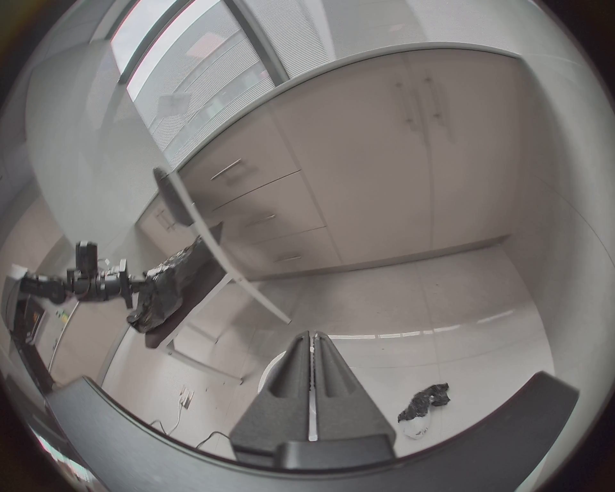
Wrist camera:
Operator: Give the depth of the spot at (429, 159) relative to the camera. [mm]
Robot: 369
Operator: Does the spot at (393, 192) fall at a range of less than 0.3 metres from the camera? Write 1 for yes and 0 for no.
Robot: 0
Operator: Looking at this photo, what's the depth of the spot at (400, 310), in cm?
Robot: 57.5
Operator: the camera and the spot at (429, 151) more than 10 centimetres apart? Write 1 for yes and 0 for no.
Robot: 1
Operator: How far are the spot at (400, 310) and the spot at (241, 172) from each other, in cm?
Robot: 77.3
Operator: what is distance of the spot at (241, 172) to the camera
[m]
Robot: 0.514
